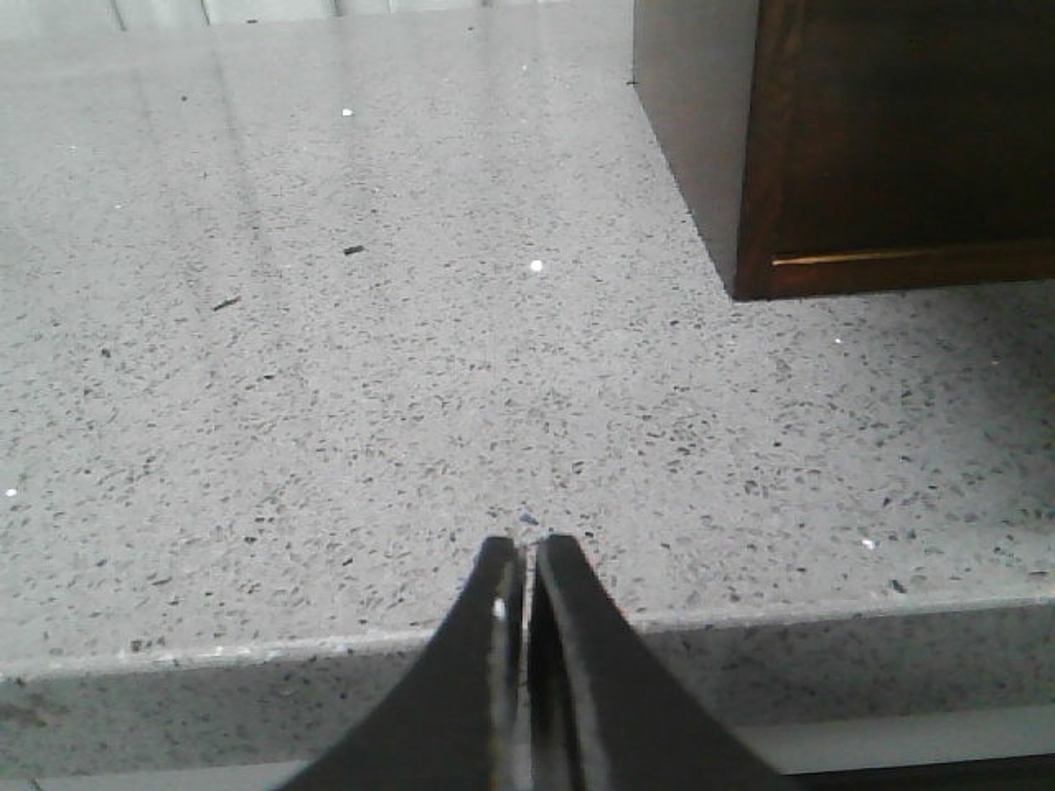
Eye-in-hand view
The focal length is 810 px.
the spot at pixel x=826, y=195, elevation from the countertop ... 3.6 cm
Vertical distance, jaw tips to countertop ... 4.6 cm
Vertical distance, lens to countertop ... 13.9 cm
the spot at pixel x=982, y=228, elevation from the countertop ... 2.0 cm
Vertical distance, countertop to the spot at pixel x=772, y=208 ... 3.3 cm
